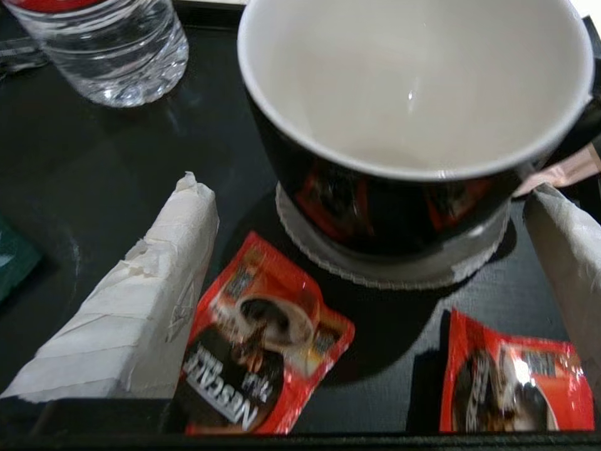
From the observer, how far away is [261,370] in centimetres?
15.6

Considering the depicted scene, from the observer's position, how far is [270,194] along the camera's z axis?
0.198 m

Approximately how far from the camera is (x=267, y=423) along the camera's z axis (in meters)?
0.150

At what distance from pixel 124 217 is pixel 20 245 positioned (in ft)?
0.146

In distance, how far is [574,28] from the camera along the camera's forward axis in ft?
0.313

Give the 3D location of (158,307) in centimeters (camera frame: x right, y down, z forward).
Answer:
(-2.7, 1.6, 8.0)

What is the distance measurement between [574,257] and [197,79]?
0.687 feet

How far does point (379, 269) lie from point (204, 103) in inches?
5.32

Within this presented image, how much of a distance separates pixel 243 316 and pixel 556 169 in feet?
0.515

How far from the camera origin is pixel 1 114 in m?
0.234

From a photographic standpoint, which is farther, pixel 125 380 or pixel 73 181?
pixel 73 181

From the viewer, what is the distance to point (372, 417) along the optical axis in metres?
0.152

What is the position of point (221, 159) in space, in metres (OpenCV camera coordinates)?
(-0.040, -0.034, 0.209)

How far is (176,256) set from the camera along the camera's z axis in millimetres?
91

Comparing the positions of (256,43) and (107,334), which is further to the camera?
(256,43)

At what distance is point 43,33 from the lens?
7.15 inches

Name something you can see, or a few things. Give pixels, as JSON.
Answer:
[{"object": "glossy black mug", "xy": [413, 125]}]

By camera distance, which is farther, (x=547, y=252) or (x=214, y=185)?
(x=214, y=185)
